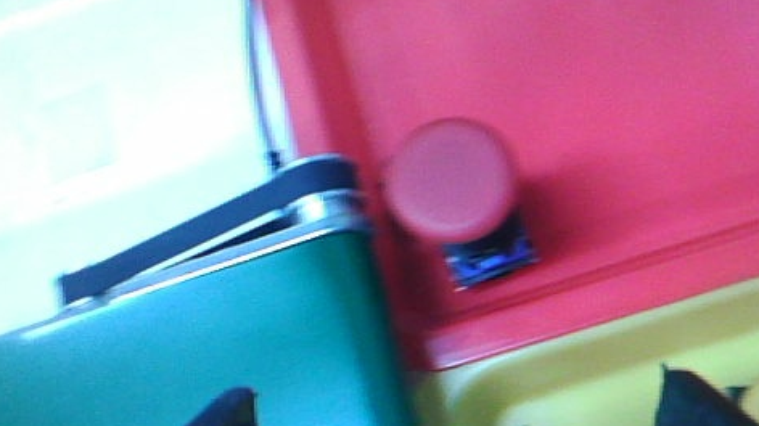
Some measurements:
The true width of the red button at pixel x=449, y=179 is 38 millimetres.
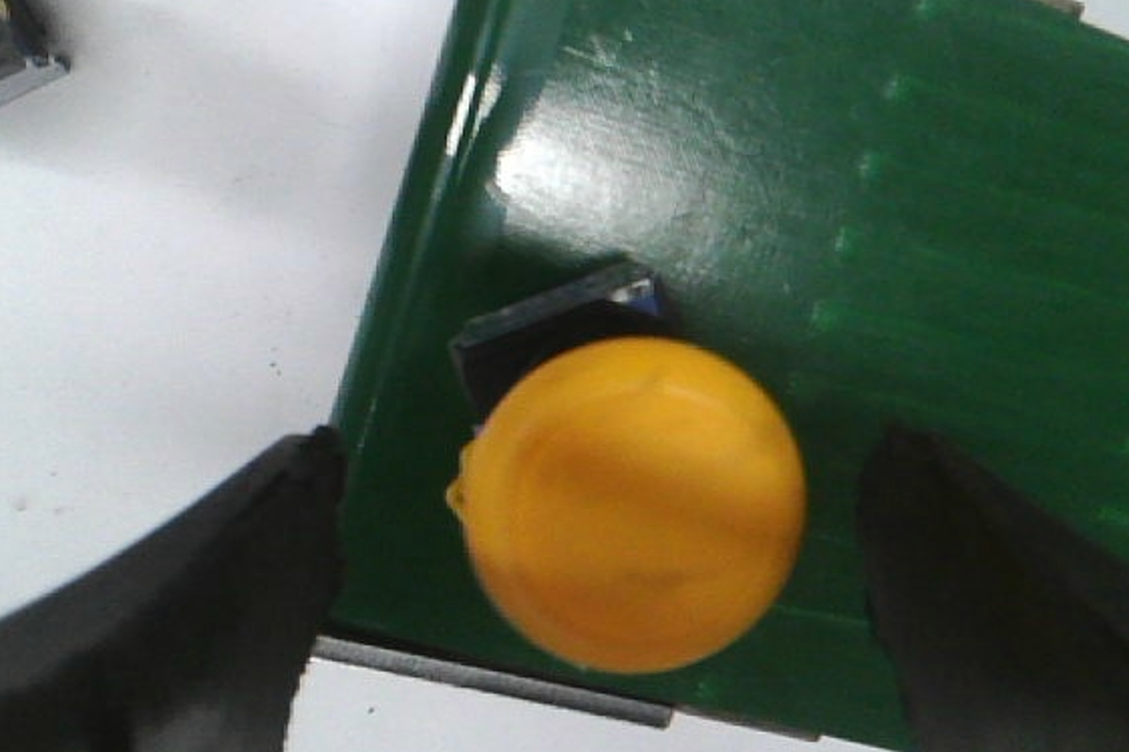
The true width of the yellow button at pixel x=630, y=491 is 47 millimetres.
